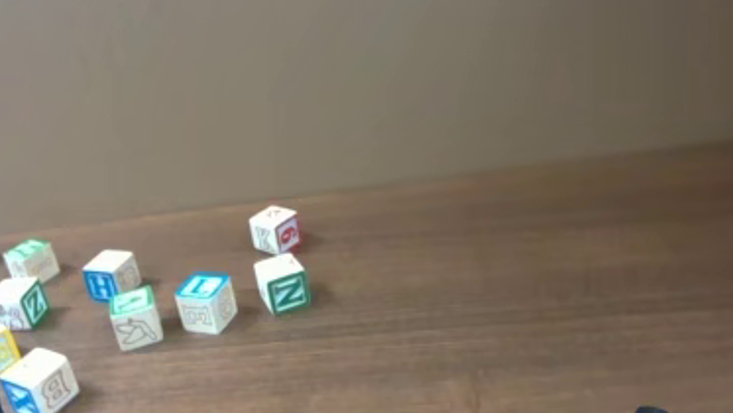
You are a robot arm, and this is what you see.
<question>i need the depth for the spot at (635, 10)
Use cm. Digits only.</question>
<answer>58.5</answer>
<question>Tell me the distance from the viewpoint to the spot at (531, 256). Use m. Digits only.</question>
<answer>0.489</answer>
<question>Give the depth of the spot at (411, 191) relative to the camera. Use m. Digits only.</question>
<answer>0.616</answer>
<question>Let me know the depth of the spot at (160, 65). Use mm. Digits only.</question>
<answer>576</answer>
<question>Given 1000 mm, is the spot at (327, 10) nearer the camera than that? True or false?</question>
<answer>true</answer>
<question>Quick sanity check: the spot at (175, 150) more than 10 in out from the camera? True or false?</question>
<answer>true</answer>
